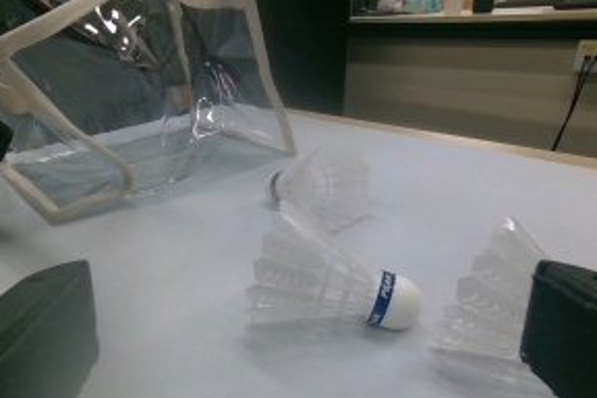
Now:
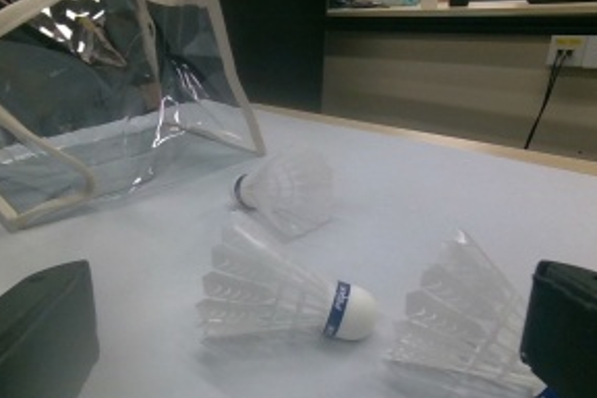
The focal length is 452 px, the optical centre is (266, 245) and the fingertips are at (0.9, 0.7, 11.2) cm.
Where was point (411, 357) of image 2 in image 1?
[460, 344]
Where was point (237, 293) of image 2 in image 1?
[286, 279]
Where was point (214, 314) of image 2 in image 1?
[263, 299]
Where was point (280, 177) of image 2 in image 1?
[316, 174]
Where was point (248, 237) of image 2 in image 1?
[296, 226]
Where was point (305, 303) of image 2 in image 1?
[351, 291]
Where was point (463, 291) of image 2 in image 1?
[515, 277]
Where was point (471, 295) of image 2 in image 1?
[523, 281]
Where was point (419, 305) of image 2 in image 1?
[471, 291]
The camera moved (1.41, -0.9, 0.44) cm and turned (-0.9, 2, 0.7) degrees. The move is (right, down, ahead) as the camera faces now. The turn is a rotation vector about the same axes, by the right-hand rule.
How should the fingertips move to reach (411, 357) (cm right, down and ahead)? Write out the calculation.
In image 1: (460, 344)
Lens distortion: small
Corrected for the turn = (460, 344) rotated by (0.9, -2, -0.7) degrees = (442, 333)
Disparity in x = 442 - 411 = 31 px
Pixels from centre = 442 - 266 = 176 px
Depth = (focal length * move right - pixels from centre * move ahead) / disparity = (452 * 1.41 - 176 * 0.44) / 31 = (637.32 - 77.44) / 31 = 559.88 / 31 = 18.1 cm
Right of the camera = (x - centre x) * depth / focal length = (411 - 266) * 18.1 / 452 = 5.8 cm
Down from the camera = (y - centre y) * depth / focal length = (357 - 245) * 18.1 / 452 = 4.5 cm
From the fingertips = (right, down, depth) - fingertips = (5.8, 4.5, 18.1) - (0.9, 0.7, 11.2) = (4.9, 3.8, 6.9) cm
Between the fingers? no
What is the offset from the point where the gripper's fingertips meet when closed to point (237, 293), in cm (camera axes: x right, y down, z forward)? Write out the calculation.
In image 1: (286, 279)
Lens distortion: small
Corrected for the turn = (286, 279) rotated by (0.9, -2, -0.7) degrees = (271, 272)
Disparity in x = 271 - 237 = 34 px
Pixels from centre = 271 - 266 = 5 px
Depth = (focal length * move right - pixels from centre * move ahead) / disparity = (452 * 1.41 - 5 * 0.44) / 34 = (637.32 - 2.2) / 34 = 635.12 / 34 = 18.7 cm
Right of the camera = (x - centre x) * depth / focal length = (237 - 266) * 18.7 / 452 = -1.2 cm
Down from the camera = (y - centre y) * depth / focal length = (293 - 245) * 18.7 / 452 = 2.0 cm
From the fingertips = (right, down, depth) - fingertips = (-1.2, 2.0, 18.7) - (0.9, 0.7, 11.2) = (-2.1, 1.3, 7.5) cm
Between the fingers? no
